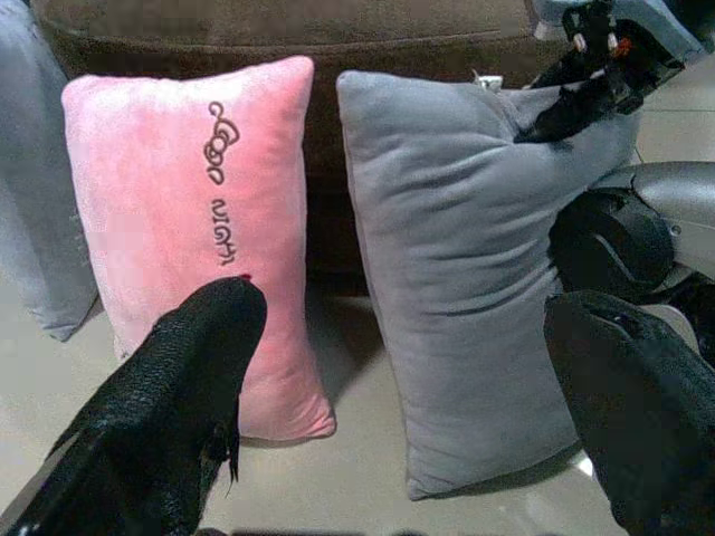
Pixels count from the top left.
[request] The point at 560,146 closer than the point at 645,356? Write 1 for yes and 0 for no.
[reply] 0
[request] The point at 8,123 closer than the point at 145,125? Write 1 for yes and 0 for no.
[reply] 0
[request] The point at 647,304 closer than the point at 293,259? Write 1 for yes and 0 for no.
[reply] 1
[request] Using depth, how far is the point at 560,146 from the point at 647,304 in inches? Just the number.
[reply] 5.1
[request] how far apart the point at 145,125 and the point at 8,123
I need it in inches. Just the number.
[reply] 9.6
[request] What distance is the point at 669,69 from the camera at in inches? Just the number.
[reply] 10.3
